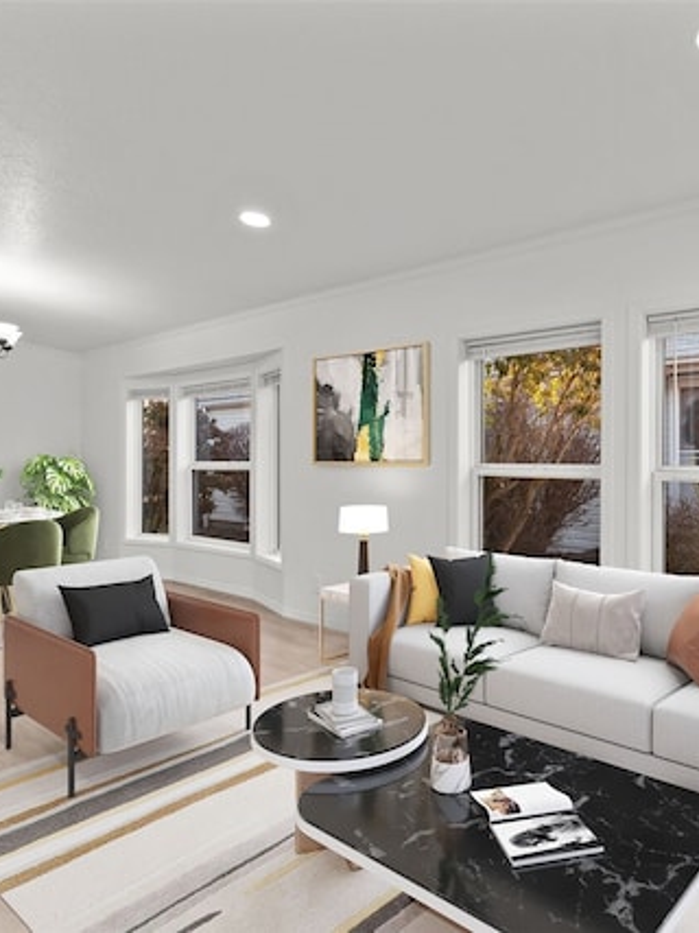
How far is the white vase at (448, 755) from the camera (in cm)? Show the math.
Edges: (450, 717), (450, 794)
Real span ~ 22.8 cm
Span in pixels = 794 - 717 = 77 px
Focal length ~ 680 px
Depth = focal length * real span / span in pixels = 680 * 22.8 / 77 = 201.4 cm
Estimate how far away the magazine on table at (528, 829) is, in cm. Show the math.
Edges: (470, 793), (603, 850)
Real span ~ 38.3 cm
Span in pixels = sqrt((603 - 470)**2 + (850 - 793)**2) = 145 px
Depth = focal length * real span / span in pixels = 680 * 38.3 / 145 = 179.6 cm
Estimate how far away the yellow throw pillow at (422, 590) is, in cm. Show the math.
Edges: (423, 556), (421, 624)
Real span ~ 37.1 cm
Span in pixels = sqrt((423 - 421)**2 + (624 - 556)**2) = 68 px
Depth = focal length * real span / span in pixels = 680 * 37.1 / 68 = 371.0 cm
